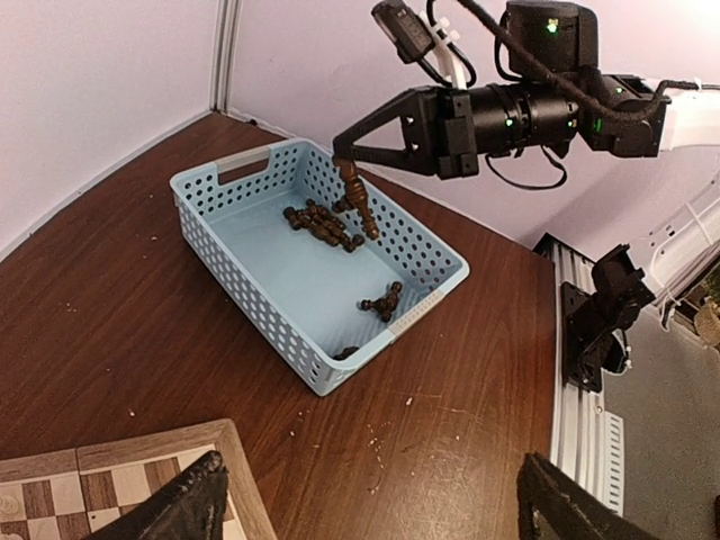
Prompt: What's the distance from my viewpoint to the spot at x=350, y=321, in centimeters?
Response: 42.0 cm

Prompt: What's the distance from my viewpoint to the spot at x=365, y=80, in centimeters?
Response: 59.3 cm

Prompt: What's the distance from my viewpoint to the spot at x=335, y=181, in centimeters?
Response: 49.1 cm

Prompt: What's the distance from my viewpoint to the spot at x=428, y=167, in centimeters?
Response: 28.3 cm

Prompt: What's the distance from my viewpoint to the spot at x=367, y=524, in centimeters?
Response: 28.3 cm

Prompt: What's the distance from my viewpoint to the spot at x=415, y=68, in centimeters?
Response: 55.2 cm

